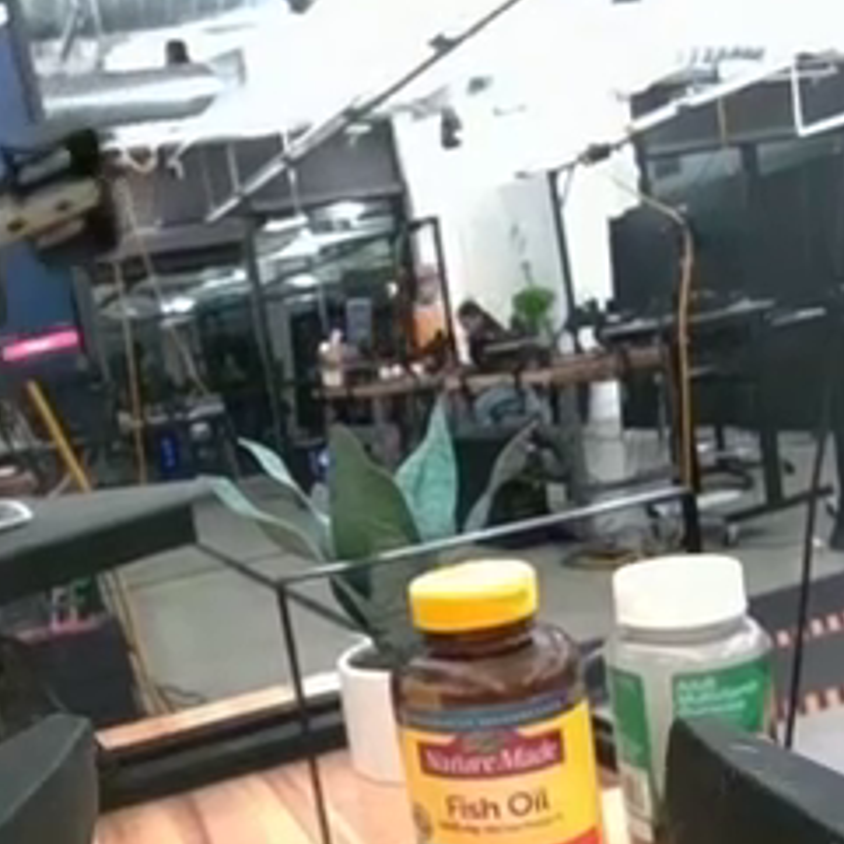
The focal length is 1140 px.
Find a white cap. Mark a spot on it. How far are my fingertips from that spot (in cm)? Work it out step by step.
Where the fingertips would meet: at (399, 759), depth ≈ 10.9 cm
White cap: at (681, 593), depth ≈ 44.6 cm
Ahead = object depth - fingertip depth = 44.6 - 10.9 = 33.7 cm
Right of the fingertips ≈ 14.3 cm
Down from the fingertips ≈ -0.7 cm
Distance = sqrt(ahead^2 + right^2 + down^2) = sqrt(33.7^2 + 14.3^2 + (-0.7)^2) = 36.6 cm
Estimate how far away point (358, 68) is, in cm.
488.0
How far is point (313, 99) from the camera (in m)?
4.93
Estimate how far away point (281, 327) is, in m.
4.96
